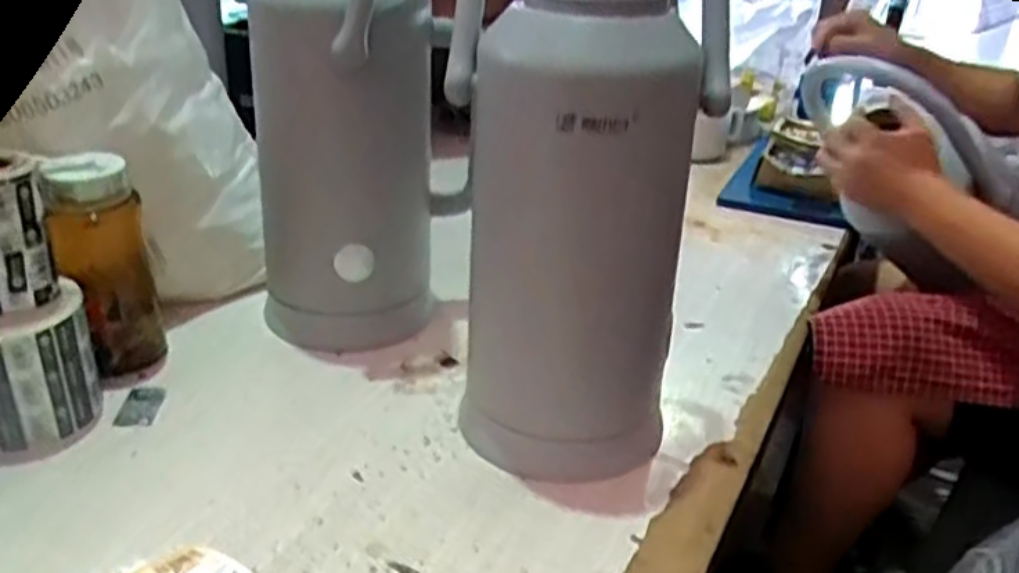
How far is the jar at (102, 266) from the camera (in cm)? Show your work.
Opposite edges: (82, 152), (124, 379)
True span ≈ 20.3 cm
Span in pixels = √((124 - 82)² + (379 - 152)²) = 231 px
Focal length ≈ 870 px
Depth = focal length × true span / span in pixels = 870 × 20.3 / 231 = 76.5 cm
